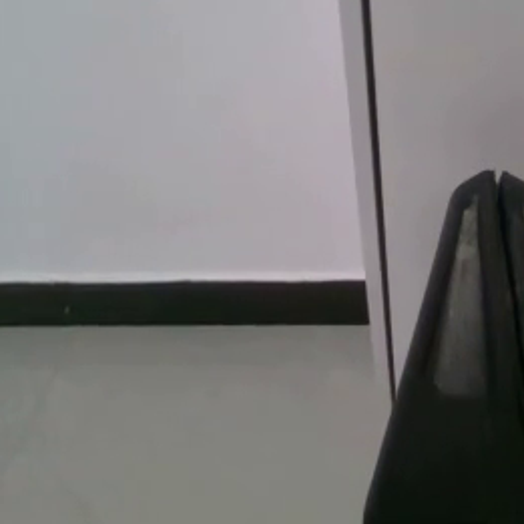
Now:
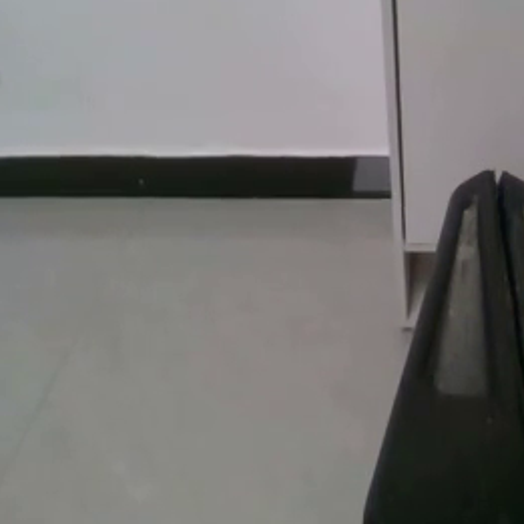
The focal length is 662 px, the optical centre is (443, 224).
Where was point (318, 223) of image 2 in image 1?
[287, 367]
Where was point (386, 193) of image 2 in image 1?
[374, 322]
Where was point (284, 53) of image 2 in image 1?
[237, 165]
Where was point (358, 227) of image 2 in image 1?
[338, 374]
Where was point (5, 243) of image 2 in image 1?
out of view
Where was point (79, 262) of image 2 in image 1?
out of view
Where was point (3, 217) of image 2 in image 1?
out of view
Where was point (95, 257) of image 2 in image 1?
[1, 421]
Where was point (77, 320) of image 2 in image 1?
out of view
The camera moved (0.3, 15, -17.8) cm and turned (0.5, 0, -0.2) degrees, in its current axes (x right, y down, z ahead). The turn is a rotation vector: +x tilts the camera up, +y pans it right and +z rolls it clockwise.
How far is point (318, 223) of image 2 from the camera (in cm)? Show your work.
Match in image 1: (287, 367)
Lens distortion: small
Without the rotation = (287, 367) rotated by (-0.5, 0, 0.2) degrees = (286, 373)
Disparity in y = 373 - 223 = 150 px
Pixels from centre = 373 - 224 = 149 px
Depth = (focal length * move down - pixels from centre * move ahead) / disparity = (662 * 15 - 149 * (-17.8)) / 150 = (9930 - (-2652.2)) / 150 = 12582.2 / 150 = 83.9 cm
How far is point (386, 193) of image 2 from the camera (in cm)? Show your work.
Match in image 1: (374, 322)
Lens distortion: small
Without the rotation = (374, 322) rotated by (-0.5, 0, 0.2) degrees = (374, 328)
Disparity in y = 328 - 193 = 135 px
Pixels from centre = 328 - 224 = 104 px
Depth = (focal length * move down - pixels from centre * move ahead) / disparity = (662 * 15 - 104 * (-17.8)) / 135 = (9930 - (-1851.2)) / 135 = 11781.2 / 135 = 87.3 cm
